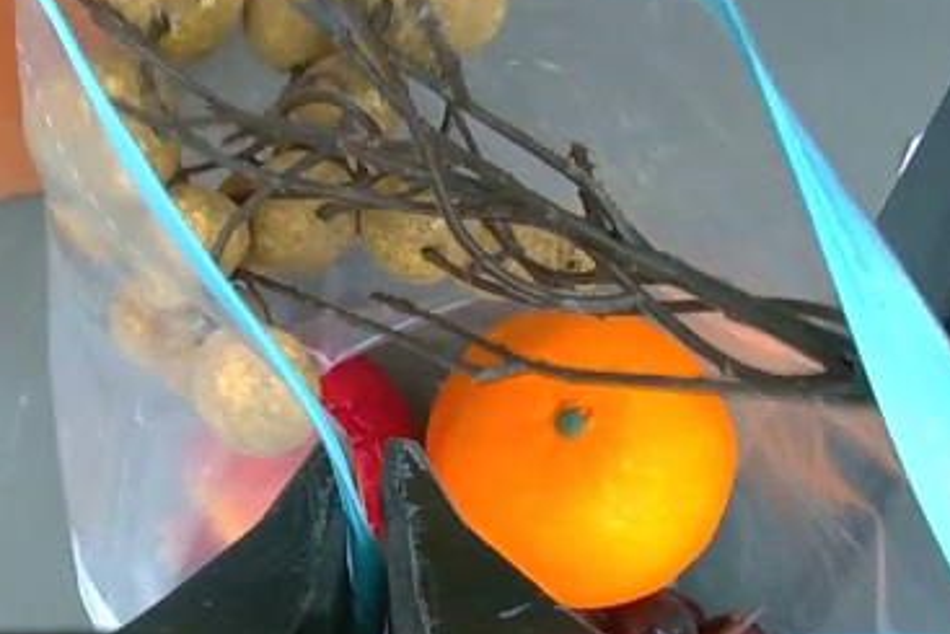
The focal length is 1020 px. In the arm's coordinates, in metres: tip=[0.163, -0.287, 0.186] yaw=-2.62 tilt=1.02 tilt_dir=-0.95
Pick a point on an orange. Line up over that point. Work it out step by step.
Orange: at (596, 487)
Spot straight below the gripper: (461, 474)
Error right in the image ≈ 0.037 m
Error up in the image ≈ -0.004 m
Image right, in the arm's axes = (cos(yaw), sin(yaw)) = (cos(-2.62), sin(-2.62)) = (-0.867, -0.498)
Image up, in the arm's axes = (-sin(yaw), cos(yaw)) = (0.498, -0.867)
Move = error right * image right + error up * image up = 0.037 * (-0.867, -0.498) + (-0.004) * (0.498, -0.867) = (-0.034, -0.015) m
Goal = tip + move = (0.163, -0.287) + (-0.034, -0.015) = (0.129, -0.302) m
Distance to move = sqrt((-0.034)^2 + (-0.015)^2) = 0.037 m
Already lined up (within 0.02 m)? 0.037 >= 0.02, so no
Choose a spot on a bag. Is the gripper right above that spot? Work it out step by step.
Bag: at (891, 529)
Spot straight below the gripper: (461, 474)
Error right in the image ≈ 0.127 m
Error up in the image ≈ -0.016 m
Image right, in the arm's axes = (cos(yaw), sin(yaw)) = (cos(-2.62), sin(-2.62)) = (-0.867, -0.498)
Image up, in the arm's axes = (-sin(yaw), cos(yaw)) = (0.498, -0.867)
Move = error right * image right + error up * image up = 0.127 * (-0.867, -0.498) + (-0.016) * (0.498, -0.867) = (-0.118, -0.049) m
Goal = tip + move = (0.163, -0.287) + (-0.118, -0.049) = (0.045, -0.336) m
Distance to move = sqrt((-0.118)^2 + (-0.049)^2) = 0.128 m
Lined up (within 0.02 m)? 0.128 >= 0.02, so no
